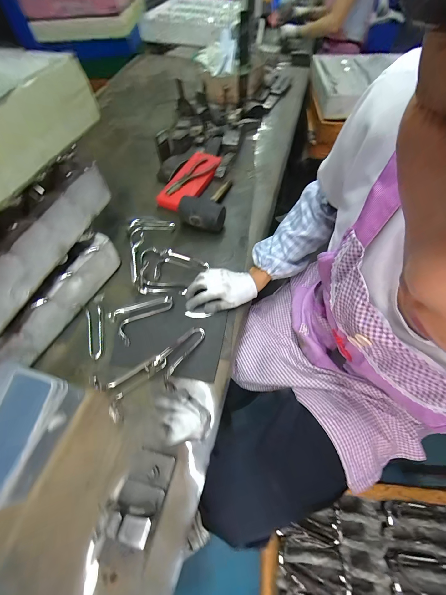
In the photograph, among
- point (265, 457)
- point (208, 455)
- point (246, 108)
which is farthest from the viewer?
point (246, 108)

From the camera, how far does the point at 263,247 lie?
55.6 cm

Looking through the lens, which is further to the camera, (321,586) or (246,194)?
(246,194)

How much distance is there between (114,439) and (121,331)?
0.19 metres

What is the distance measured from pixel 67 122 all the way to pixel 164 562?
643 mm

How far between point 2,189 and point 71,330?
300mm

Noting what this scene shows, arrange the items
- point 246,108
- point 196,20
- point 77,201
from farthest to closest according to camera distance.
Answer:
point 196,20 > point 246,108 > point 77,201

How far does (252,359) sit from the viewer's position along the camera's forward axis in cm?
50.5

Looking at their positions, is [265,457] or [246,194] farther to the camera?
[246,194]

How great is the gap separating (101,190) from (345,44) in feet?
6.39

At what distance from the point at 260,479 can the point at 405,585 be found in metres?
0.37

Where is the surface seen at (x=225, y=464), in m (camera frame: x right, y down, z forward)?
(0.004, 0.226, 0.325)

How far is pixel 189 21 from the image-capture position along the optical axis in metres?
1.56

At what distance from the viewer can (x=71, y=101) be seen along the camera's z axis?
366 mm

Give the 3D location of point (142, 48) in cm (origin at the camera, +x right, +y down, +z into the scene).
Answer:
(-51.5, -159.6, 154.3)

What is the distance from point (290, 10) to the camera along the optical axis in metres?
1.67

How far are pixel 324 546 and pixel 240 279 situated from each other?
1.668ft

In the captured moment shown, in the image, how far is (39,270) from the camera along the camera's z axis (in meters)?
0.40

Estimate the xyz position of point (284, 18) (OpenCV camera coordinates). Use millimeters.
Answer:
(421, -1907, 1646)

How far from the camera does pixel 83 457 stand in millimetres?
403

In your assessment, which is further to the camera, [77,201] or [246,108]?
[246,108]

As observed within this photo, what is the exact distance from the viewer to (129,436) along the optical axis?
1.314ft

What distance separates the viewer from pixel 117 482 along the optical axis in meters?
0.37
